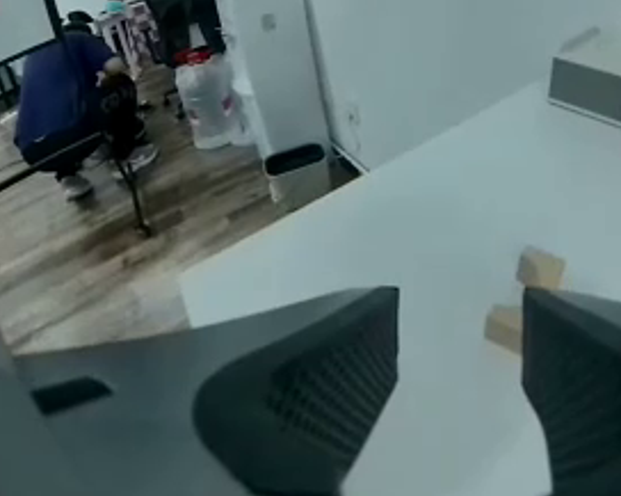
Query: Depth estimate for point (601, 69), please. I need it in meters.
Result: 0.24 m.
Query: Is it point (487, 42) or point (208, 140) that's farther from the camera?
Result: Point (208, 140).
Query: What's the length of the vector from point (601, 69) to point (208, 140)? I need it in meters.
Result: 1.84 m.
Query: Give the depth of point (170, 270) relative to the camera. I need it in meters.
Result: 1.38 m.
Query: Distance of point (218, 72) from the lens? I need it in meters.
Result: 1.64 m.
